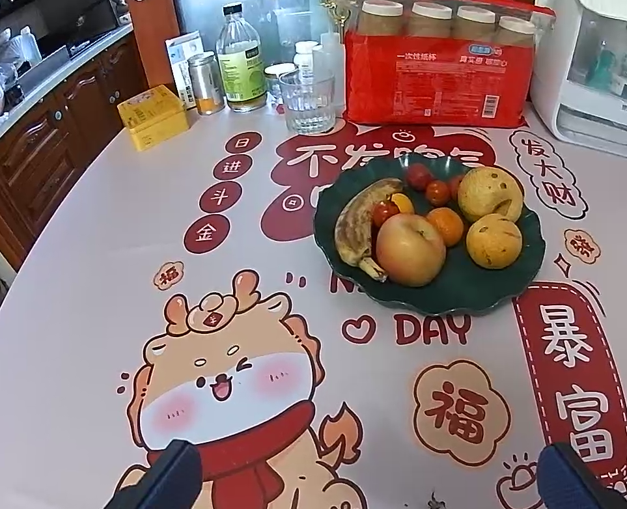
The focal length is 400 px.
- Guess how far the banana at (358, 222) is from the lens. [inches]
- About 15.0 in.
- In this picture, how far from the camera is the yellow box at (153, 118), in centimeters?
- About 60.7 cm.
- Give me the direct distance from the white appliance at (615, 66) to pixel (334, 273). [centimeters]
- About 54.5 cm.
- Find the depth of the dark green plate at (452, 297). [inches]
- About 13.5 in.
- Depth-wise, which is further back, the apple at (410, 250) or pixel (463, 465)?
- The apple at (410, 250).
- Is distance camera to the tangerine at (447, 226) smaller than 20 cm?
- No.
